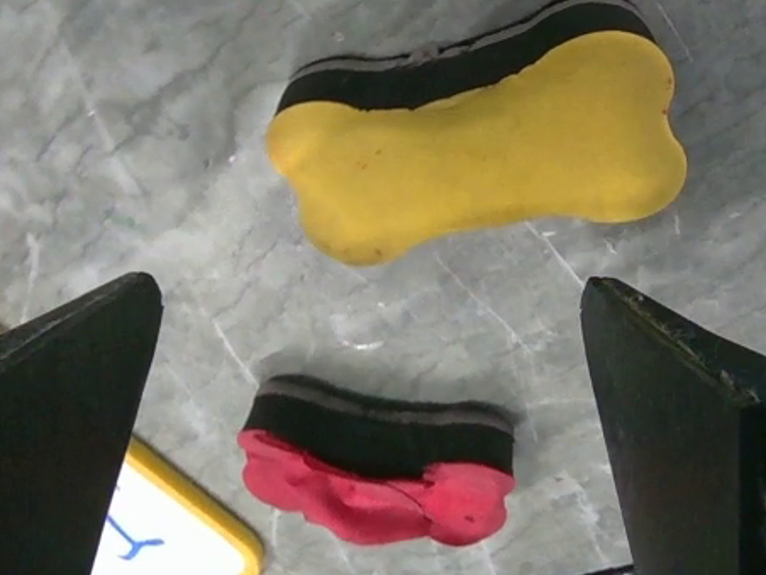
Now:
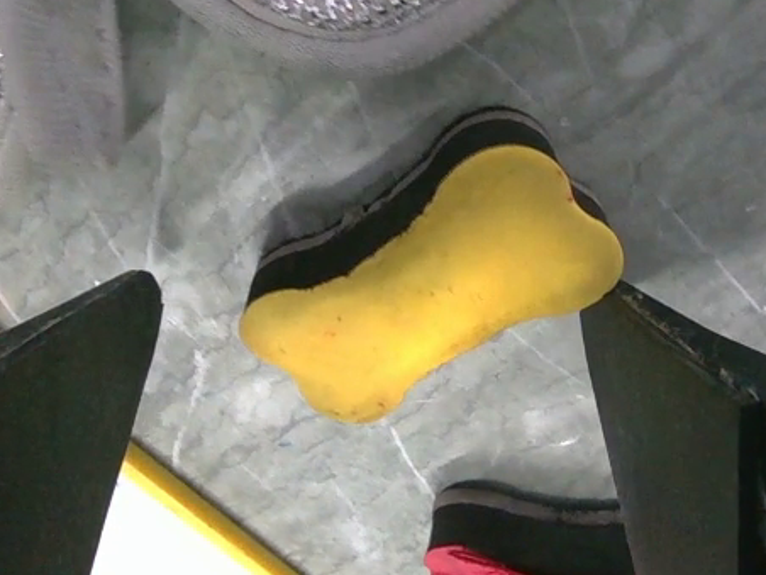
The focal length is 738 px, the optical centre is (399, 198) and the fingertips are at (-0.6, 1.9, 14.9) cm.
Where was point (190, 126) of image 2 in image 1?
out of view
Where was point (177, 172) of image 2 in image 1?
out of view
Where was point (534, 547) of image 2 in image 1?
[335, 437]
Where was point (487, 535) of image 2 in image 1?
[291, 423]
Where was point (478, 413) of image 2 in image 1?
[290, 311]
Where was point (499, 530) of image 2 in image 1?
[304, 419]
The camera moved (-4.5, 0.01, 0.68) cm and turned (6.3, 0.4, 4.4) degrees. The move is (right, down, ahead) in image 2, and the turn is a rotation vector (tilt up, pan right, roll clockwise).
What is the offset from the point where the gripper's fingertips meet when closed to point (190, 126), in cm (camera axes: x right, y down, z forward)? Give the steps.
Match in image 1: out of view, so can't triangulate
Depth by eye ≈ 14.4 cm
Right of the camera = (x - centre x) * depth / focal length = (190 - 399) * 14.4 / 738 = -4.1 cm
Down from the camera = (y - centre y) * depth / focal length = (126 - 198) * 14.4 / 738 = -1.4 cm
From the fingertips = (right, down, depth) - fingertips = (-4.1, -1.4, 14.4) - (-0.6, 1.9, 14.9) = (-3.5, -3.3, -0.5) cm
If I closed now, would that point be between the fingertips? no
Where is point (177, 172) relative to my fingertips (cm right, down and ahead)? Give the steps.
Match in image 1: out of view, so can't triangulate
Depth by eye ≈ 15.0 cm
Right of the camera = (x - centre x) * depth / focal length = (177 - 399) * 15.0 / 738 = -4.5 cm
Down from the camera = (y - centre y) * depth / focal length = (172 - 198) * 15.0 / 738 = -0.5 cm
From the fingertips = (right, down, depth) - fingertips = (-4.5, -0.5, 15.0) - (-0.6, 1.9, 14.9) = (-3.9, -2.4, 0.1) cm
If I closed now, would that point be between the fingertips? no
